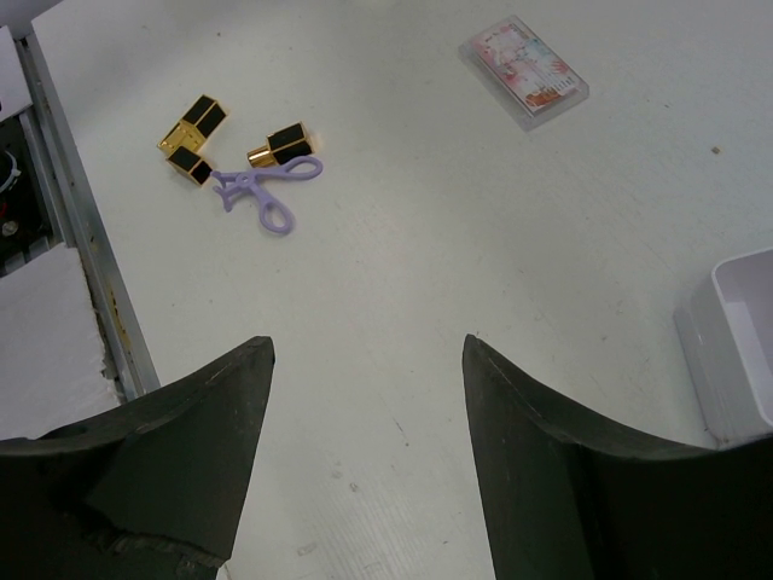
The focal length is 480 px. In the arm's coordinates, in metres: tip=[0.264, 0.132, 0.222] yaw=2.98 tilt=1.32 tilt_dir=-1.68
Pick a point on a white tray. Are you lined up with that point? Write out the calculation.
White tray: at (737, 340)
Spot straight below the gripper: (433, 439)
Offset right in the picture ~ 0.171 m
Offset up in the picture ~ 0.037 m
Picture right, in the arm's axes = (cos(yaw), sin(yaw)) = (cos(2.98), sin(2.98)) = (-0.987, 0.161)
Picture up, in the arm's axes = (-sin(yaw), cos(yaw)) = (-0.161, -0.987)
Move = offset right * picture right + offset up * picture up = 0.171 * (-0.987, 0.161) + 0.037 * (-0.161, -0.987) = (-0.175, -0.009) m
New position = tip + move = (0.264, 0.132) + (-0.175, -0.009) = (0.089, 0.123) m
Distance to move = sqrt((-0.175)**2 + (-0.009)**2) = 0.175 m
Lined up (within 0.02 m)? 0.175 >= 0.02, so no
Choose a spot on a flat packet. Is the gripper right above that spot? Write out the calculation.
Flat packet: at (526, 71)
Spot straight below the gripper: (433, 439)
Offset right in the picture ~ 0.095 m
Offset up in the picture ~ 0.309 m
Picture right, in the arm's axes = (cos(yaw), sin(yaw)) = (cos(2.98), sin(2.98)) = (-0.987, 0.161)
Picture up, in the arm's axes = (-sin(yaw), cos(yaw)) = (-0.161, -0.987)
Move = offset right * picture right + offset up * picture up = 0.095 * (-0.987, 0.161) + 0.309 * (-0.161, -0.987) = (-0.144, -0.290) m
New position = tip + move = (0.264, 0.132) + (-0.144, -0.290) = (0.120, -0.158) m
Distance to move = sqrt((-0.144)**2 + (-0.290)**2) = 0.324 m
Lined up (within 0.02 m)? 0.324 >= 0.02, so no
